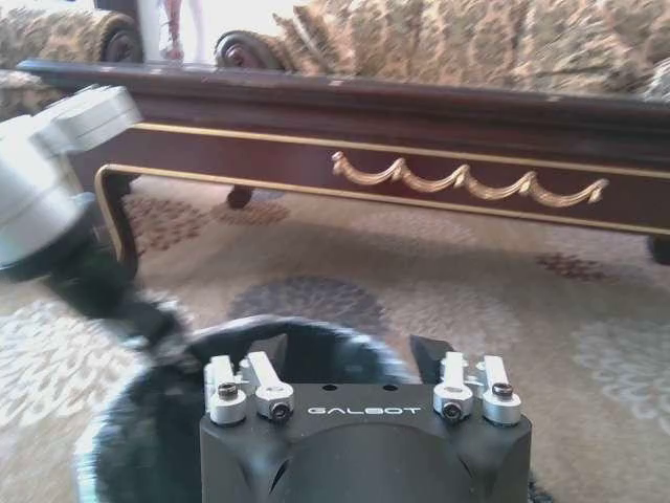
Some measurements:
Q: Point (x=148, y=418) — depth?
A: 0.303 m
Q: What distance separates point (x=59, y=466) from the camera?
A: 0.564 m
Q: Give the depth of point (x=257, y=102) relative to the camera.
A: 0.722 m
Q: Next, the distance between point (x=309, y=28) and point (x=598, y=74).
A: 1.336 m
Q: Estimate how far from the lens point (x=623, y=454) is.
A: 0.637 m
